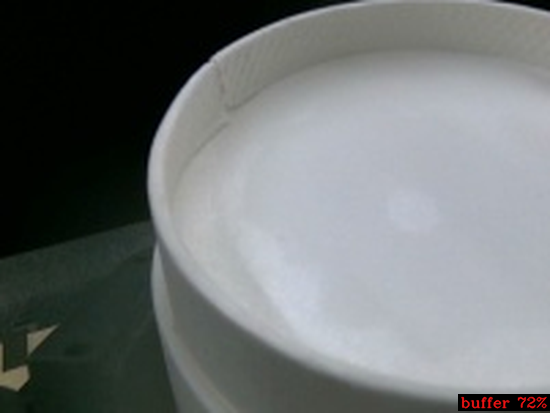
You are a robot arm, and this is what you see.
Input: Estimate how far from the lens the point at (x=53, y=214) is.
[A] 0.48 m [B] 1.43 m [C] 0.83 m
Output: [B] 1.43 m
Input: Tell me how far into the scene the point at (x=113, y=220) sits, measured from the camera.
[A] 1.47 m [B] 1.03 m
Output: [A] 1.47 m
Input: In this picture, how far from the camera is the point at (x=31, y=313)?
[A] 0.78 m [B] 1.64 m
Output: [B] 1.64 m
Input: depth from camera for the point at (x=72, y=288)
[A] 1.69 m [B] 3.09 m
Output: [A] 1.69 m
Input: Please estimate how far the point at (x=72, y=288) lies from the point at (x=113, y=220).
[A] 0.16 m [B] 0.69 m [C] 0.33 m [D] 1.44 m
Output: [C] 0.33 m
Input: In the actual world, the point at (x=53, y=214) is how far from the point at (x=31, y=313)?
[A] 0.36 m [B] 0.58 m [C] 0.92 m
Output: [A] 0.36 m
